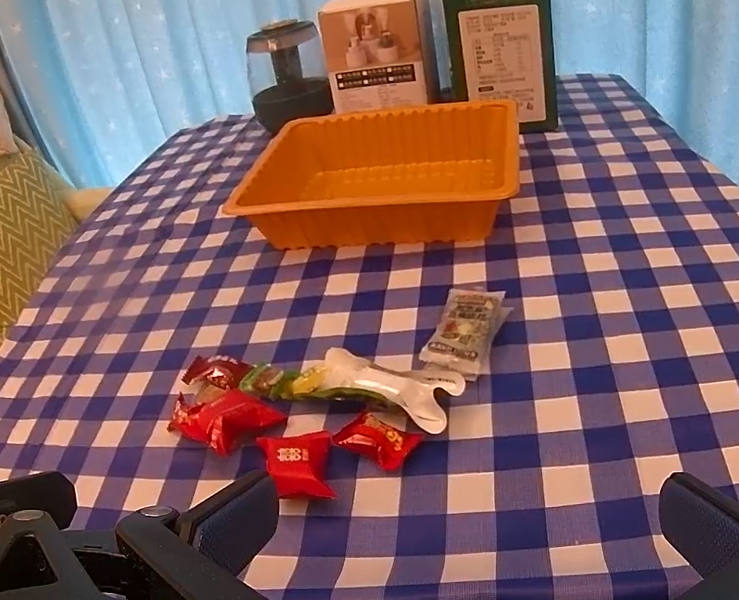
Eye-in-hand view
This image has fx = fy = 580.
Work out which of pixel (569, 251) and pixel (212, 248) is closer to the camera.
pixel (569, 251)
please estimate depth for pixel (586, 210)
21.1 inches
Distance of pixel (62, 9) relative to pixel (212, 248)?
43.4 inches
